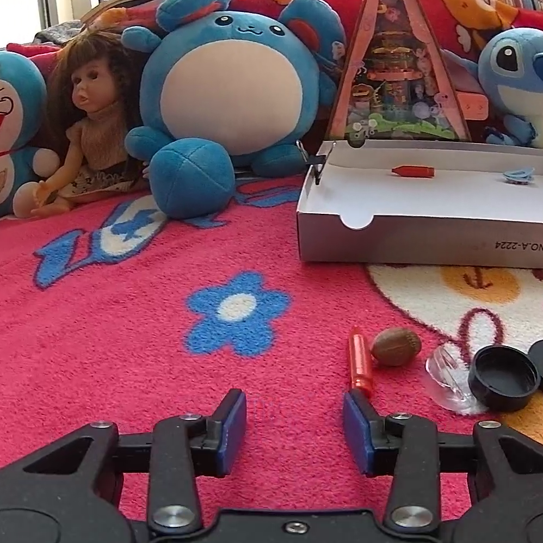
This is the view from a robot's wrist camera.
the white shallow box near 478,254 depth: 9.6in
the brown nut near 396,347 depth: 7.2in
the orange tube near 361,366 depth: 7.1in
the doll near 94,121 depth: 16.3in
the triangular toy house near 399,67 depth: 15.6in
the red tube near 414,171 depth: 15.7in
